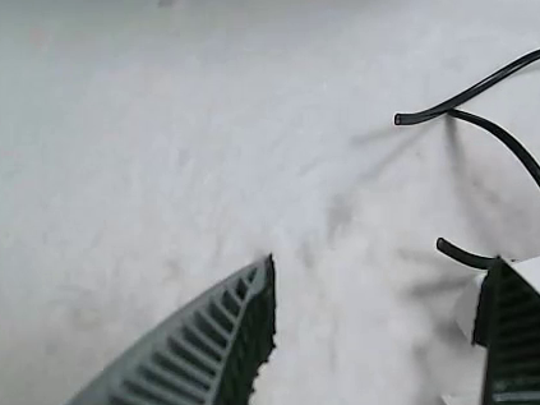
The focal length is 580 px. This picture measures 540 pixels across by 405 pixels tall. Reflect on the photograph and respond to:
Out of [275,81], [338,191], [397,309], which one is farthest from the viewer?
[275,81]

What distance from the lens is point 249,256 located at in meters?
0.227

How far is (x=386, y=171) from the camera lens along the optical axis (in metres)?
0.240

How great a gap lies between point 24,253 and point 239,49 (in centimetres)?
13.2

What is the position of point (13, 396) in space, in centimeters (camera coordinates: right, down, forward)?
(-8.8, 6.6, 21.0)

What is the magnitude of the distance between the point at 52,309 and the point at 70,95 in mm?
103

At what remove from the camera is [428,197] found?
0.233 metres

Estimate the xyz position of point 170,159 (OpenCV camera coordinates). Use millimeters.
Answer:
(-43, -19, 252)

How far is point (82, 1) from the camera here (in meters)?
0.304

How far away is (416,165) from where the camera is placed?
0.240 meters

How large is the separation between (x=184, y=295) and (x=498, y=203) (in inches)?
5.04

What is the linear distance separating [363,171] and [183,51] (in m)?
0.110

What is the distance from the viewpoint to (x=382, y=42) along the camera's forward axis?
0.900ft

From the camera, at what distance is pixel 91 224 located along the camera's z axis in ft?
0.786

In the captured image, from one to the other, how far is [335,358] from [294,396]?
0.74 inches

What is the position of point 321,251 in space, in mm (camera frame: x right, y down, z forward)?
(20, 19, 225)

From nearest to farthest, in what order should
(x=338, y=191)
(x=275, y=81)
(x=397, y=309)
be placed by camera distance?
1. (x=397, y=309)
2. (x=338, y=191)
3. (x=275, y=81)

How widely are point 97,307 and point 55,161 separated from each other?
0.071 metres

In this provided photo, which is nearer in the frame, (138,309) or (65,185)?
(138,309)

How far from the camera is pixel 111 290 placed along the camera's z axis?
0.739ft

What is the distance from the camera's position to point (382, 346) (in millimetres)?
206

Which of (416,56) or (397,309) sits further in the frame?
(416,56)
